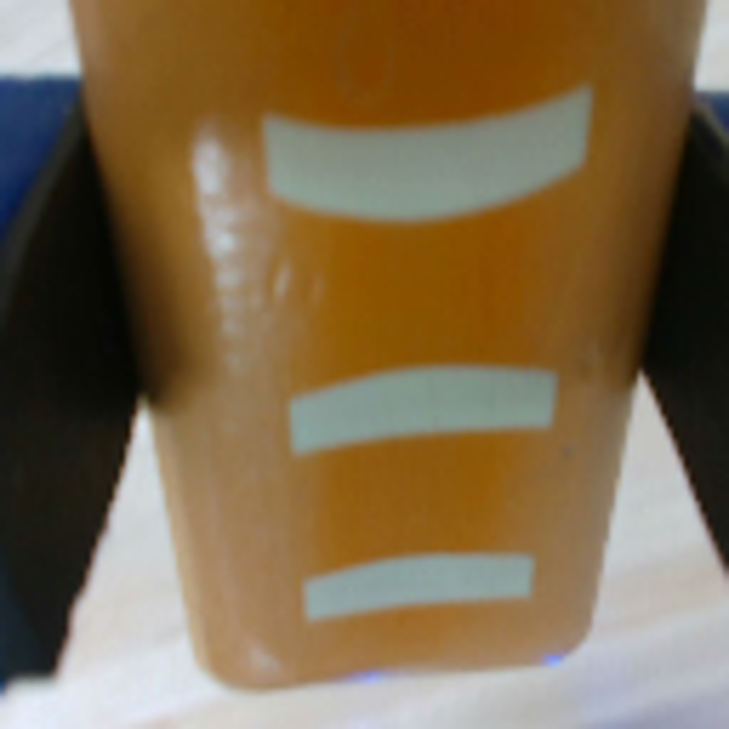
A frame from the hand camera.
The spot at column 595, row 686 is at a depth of 0.347 meters.
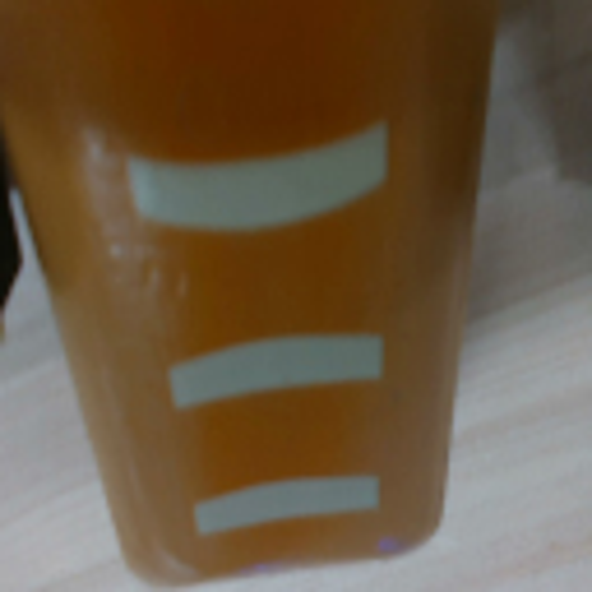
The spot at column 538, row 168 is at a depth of 0.076 meters.
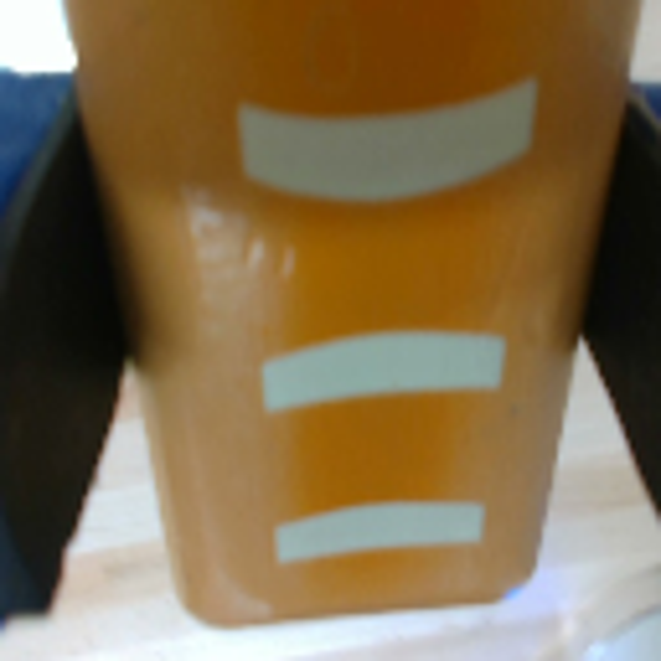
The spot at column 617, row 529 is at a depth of 0.409 meters.
